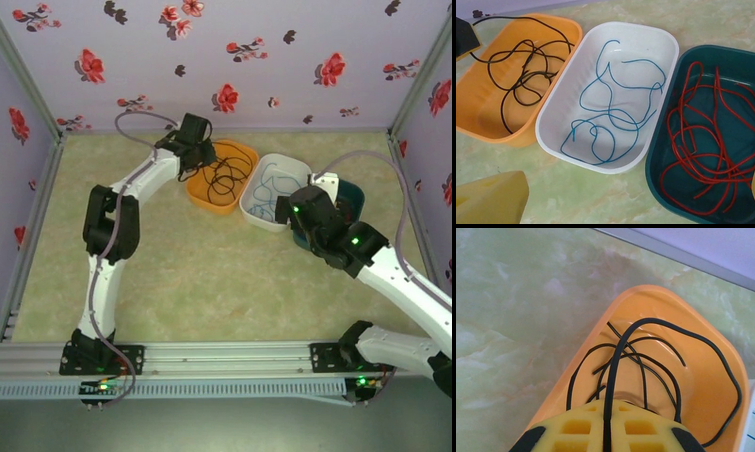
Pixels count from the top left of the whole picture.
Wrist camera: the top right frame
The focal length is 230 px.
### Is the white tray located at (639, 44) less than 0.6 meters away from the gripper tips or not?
yes

